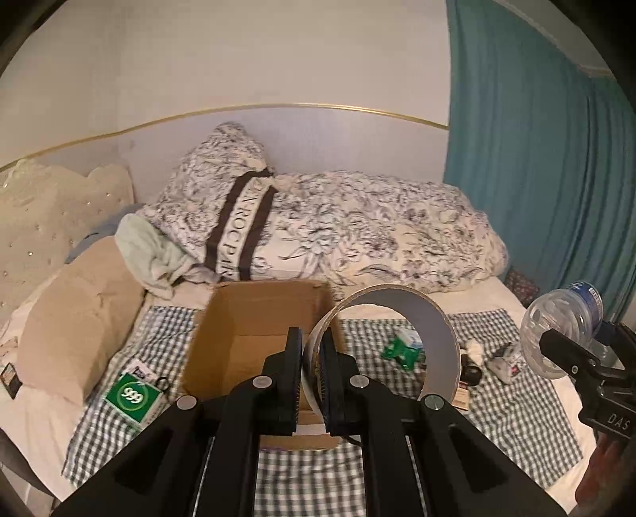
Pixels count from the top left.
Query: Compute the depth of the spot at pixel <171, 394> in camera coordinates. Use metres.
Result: 0.385
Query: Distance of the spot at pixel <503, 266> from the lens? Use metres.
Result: 0.739
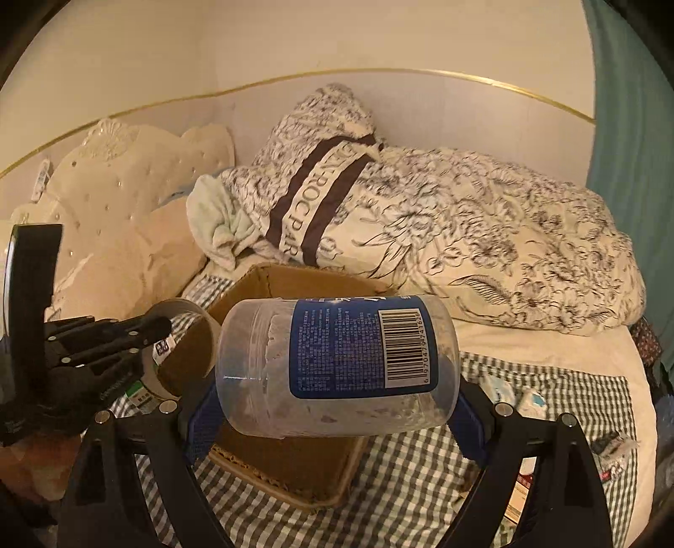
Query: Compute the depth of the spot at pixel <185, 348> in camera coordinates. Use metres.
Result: 0.278
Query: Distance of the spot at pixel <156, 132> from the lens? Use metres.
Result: 0.934
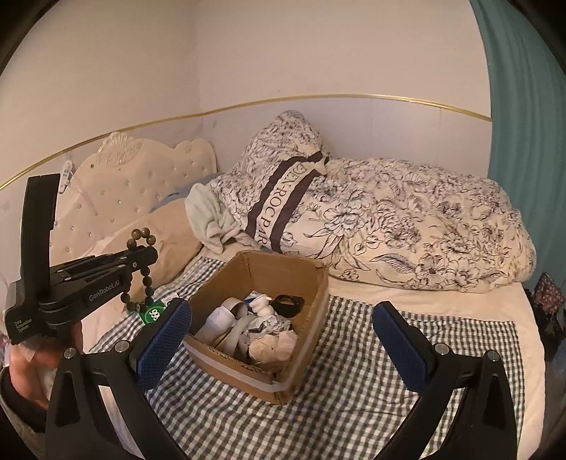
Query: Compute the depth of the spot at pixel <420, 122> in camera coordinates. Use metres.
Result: 0.869
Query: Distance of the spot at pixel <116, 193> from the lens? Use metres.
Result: 1.020
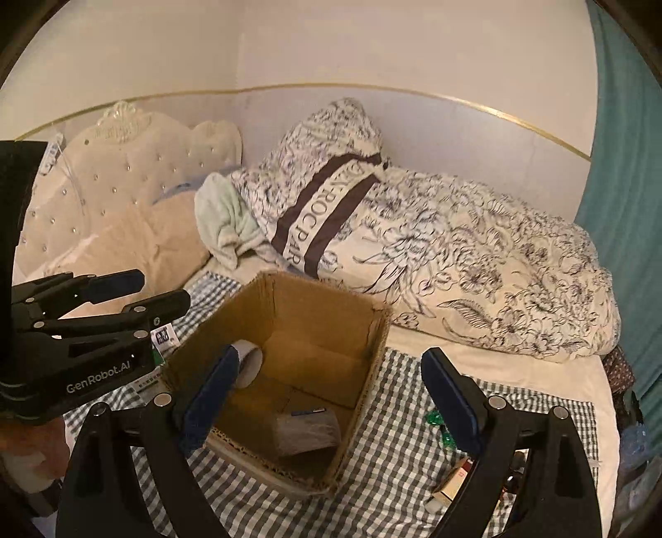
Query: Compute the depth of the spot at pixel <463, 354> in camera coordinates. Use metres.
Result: 0.485
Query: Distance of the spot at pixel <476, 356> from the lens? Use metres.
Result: 0.481
